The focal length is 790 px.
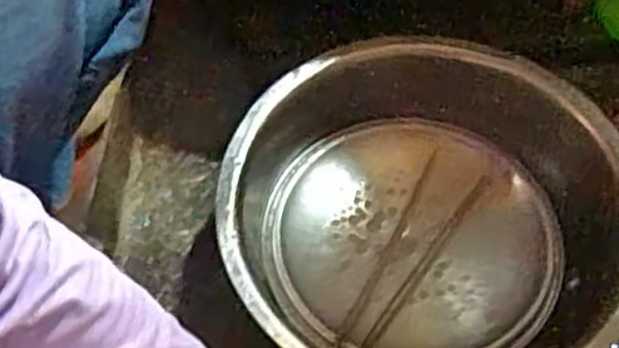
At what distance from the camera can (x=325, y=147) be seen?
899 millimetres

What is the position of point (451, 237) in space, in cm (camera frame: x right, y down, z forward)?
(15.6, 6.9, 86.3)

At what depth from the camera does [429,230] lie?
870 mm

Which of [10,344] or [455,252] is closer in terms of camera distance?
[10,344]

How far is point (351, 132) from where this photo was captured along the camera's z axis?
907 millimetres

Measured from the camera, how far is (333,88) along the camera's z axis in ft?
2.947

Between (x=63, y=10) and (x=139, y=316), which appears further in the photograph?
(x=63, y=10)

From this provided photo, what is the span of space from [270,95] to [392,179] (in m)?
0.180

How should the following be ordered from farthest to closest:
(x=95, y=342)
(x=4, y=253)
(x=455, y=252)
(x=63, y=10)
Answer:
(x=455, y=252) > (x=63, y=10) > (x=95, y=342) > (x=4, y=253)

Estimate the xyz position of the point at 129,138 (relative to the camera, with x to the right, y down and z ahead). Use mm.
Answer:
(-202, -40, 902)

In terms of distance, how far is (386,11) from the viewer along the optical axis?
2.943 ft

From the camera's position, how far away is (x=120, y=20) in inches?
19.53

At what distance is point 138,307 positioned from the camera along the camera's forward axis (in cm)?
42.2

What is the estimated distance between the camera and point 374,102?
0.914 m

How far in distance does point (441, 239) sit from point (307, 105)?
0.683ft

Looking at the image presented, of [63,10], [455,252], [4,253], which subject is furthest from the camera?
[455,252]

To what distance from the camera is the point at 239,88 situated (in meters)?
0.919

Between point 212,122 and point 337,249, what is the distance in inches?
8.42

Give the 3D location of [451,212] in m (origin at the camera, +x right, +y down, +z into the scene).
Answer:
(0.158, 0.042, 0.874)

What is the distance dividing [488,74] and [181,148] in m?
0.362

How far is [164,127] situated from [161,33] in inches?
4.27

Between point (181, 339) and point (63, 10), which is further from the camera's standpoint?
point (63, 10)

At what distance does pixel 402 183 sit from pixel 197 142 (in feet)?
0.801
